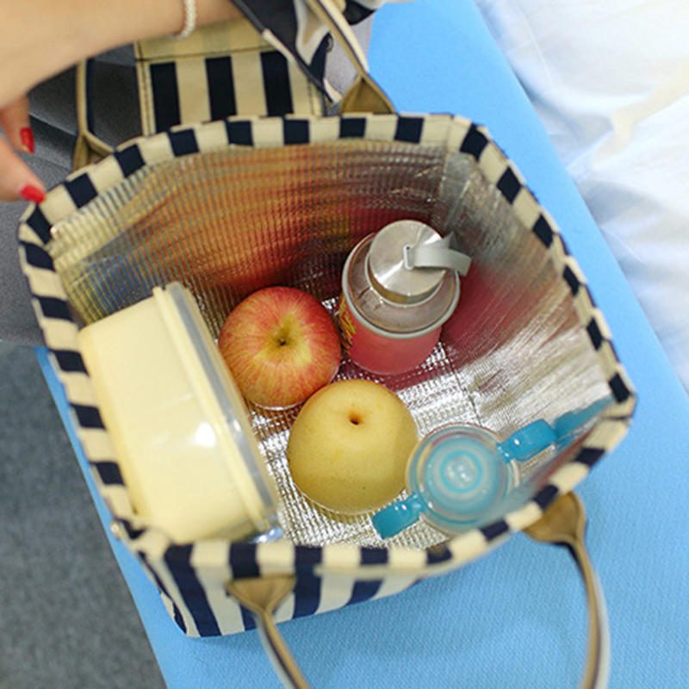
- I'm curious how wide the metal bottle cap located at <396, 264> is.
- about 0.047 m
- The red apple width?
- about 0.078 m
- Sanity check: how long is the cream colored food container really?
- about 0.138 m
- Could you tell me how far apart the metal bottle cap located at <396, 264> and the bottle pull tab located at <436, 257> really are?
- about 0.026 m
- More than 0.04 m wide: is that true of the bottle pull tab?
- no
